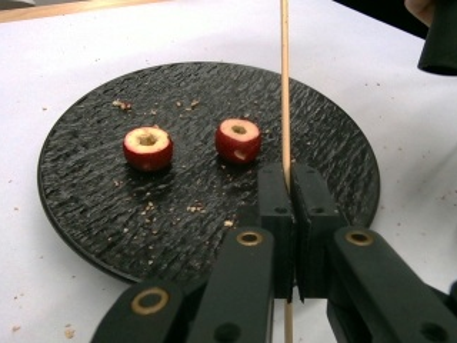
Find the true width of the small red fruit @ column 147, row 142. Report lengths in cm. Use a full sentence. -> In reality, the small red fruit @ column 147, row 142 is 2.8 cm wide.
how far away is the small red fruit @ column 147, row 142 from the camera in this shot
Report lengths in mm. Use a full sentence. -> The distance from the camera to the small red fruit @ column 147, row 142 is 195 mm.
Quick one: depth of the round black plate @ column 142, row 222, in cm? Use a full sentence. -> The round black plate @ column 142, row 222 sits 16.3 cm from the camera.
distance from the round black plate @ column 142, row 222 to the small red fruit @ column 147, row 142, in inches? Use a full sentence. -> As the crow flies, the round black plate @ column 142, row 222 to the small red fruit @ column 147, row 142 is 2.2 in.
